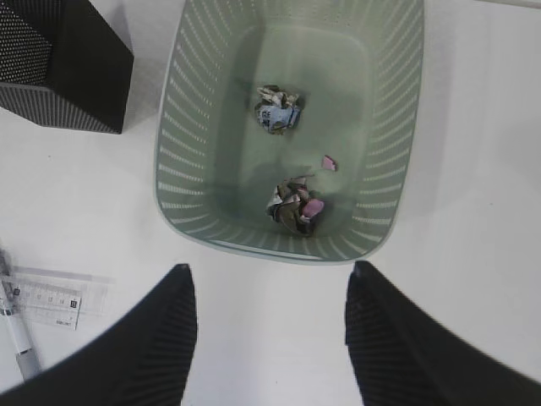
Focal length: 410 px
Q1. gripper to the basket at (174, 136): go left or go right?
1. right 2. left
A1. 2. left

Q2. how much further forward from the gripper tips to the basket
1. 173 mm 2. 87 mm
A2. 1. 173 mm

